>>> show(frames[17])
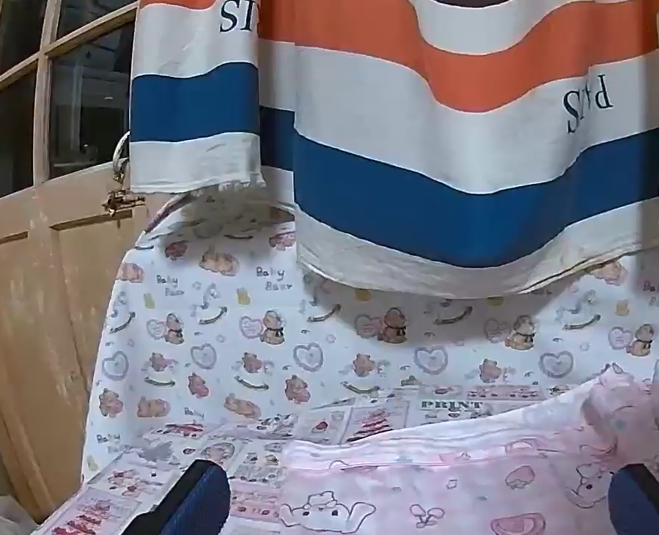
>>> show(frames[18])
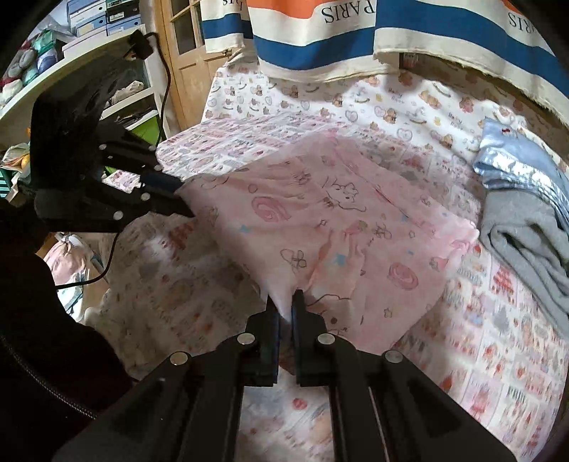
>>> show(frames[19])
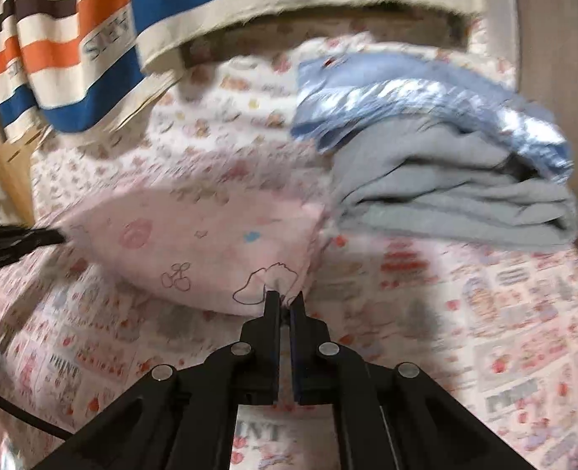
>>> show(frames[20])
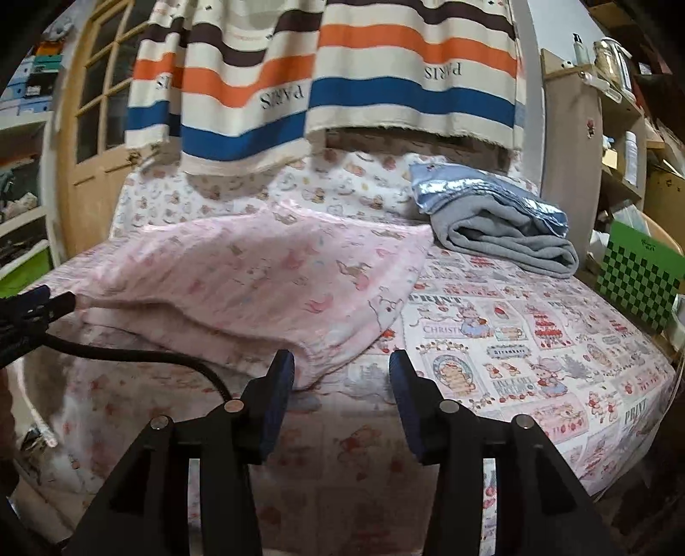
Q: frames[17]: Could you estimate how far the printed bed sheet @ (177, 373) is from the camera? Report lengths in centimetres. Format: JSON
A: {"answer_cm": 51.6}
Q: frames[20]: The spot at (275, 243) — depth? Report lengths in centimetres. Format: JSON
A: {"answer_cm": 32.2}
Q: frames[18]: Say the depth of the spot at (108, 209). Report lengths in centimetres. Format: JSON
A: {"answer_cm": 11.7}
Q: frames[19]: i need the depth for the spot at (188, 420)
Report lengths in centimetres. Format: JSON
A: {"answer_cm": 4.8}
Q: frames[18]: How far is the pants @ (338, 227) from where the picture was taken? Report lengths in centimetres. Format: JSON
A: {"answer_cm": 17.8}
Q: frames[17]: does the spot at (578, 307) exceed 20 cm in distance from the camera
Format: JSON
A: {"answer": true}
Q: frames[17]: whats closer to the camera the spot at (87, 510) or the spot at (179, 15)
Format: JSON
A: {"answer": "spot at (87, 510)"}
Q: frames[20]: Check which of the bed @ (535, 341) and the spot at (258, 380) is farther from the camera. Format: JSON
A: {"answer": "bed @ (535, 341)"}
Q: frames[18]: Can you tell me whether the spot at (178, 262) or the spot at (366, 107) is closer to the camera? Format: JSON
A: {"answer": "spot at (178, 262)"}
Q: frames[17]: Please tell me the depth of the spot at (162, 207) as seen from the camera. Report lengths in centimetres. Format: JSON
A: {"answer_cm": 59.8}
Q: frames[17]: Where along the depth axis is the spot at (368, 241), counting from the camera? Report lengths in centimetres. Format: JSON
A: {"answer_cm": 35.5}
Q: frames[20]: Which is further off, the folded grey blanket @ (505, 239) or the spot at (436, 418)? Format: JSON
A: {"answer": "folded grey blanket @ (505, 239)"}
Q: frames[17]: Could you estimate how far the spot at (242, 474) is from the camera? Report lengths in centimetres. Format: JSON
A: {"answer_cm": 29.5}
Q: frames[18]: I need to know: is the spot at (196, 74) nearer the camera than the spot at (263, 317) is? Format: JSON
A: {"answer": false}
